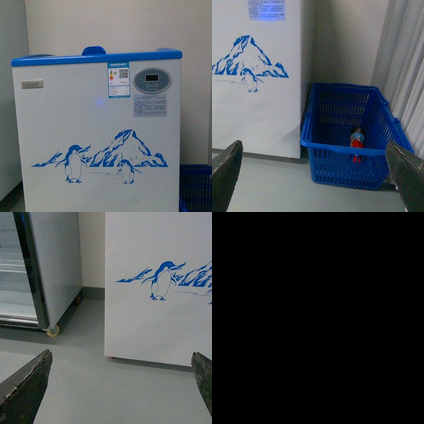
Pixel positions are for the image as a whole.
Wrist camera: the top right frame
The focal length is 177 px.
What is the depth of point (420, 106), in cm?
51.4
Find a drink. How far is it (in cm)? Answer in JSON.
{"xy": [357, 140], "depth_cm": 78.7}
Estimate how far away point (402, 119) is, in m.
0.618
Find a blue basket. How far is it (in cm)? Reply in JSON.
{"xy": [351, 177], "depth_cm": 64.1}
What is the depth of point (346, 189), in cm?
67.2
